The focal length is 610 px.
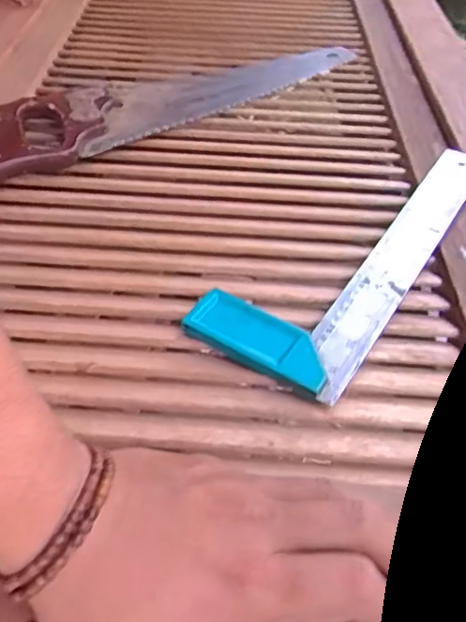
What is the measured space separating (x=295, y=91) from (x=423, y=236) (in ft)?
0.936

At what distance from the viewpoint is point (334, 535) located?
0.772 ft

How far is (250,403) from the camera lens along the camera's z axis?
0.368 m

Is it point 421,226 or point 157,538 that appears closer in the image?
point 157,538

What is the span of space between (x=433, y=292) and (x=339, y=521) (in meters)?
0.255

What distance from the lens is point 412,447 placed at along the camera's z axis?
35.3cm

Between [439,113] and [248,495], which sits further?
[439,113]

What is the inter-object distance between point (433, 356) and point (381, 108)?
13.29 inches

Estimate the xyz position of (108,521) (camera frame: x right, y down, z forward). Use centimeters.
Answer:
(-4.7, 7.8, 22.7)

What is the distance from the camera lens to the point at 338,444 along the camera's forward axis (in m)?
0.351

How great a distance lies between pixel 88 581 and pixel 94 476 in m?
0.038

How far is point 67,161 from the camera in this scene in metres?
0.531

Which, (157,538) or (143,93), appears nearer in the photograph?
(157,538)

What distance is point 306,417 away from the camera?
0.363 meters

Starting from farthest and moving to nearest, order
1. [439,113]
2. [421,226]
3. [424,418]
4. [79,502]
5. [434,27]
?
[434,27], [439,113], [421,226], [424,418], [79,502]

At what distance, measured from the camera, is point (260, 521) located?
236mm

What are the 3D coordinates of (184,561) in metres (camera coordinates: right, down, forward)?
(-0.018, 0.090, 0.220)

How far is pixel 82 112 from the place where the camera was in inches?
22.32

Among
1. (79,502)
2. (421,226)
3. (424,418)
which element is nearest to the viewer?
(79,502)

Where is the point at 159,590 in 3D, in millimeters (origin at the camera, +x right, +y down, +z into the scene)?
(-26, 98, 214)

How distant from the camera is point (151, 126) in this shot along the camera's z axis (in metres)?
0.579

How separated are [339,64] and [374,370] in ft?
1.525

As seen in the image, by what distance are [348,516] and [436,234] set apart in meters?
0.286
